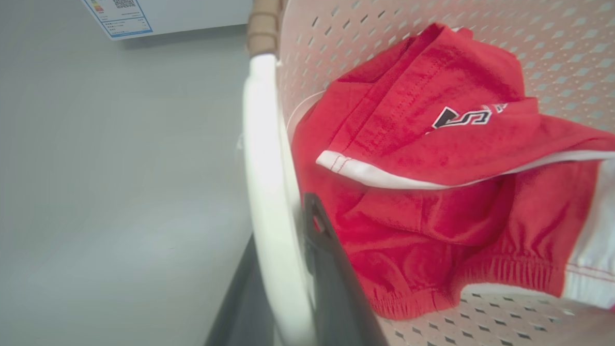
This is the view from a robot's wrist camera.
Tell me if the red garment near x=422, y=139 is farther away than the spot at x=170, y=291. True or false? False
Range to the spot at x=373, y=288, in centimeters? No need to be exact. 17 cm
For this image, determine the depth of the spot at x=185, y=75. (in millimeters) 444 mm
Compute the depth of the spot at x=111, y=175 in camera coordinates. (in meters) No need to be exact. 0.39 m
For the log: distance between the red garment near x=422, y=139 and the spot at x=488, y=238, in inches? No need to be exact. 3 in
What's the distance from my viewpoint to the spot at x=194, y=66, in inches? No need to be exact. 18 in
